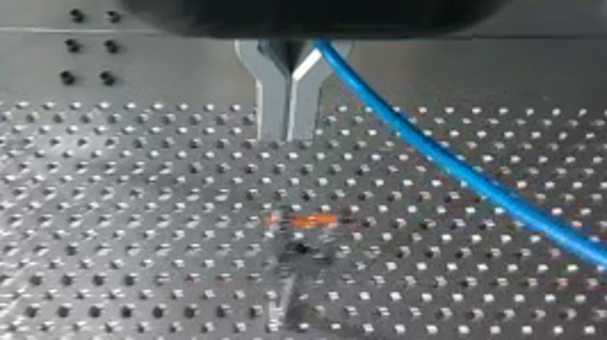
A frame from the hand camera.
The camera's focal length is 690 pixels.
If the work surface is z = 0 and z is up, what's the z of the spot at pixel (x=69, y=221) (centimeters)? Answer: about 0.0 centimeters
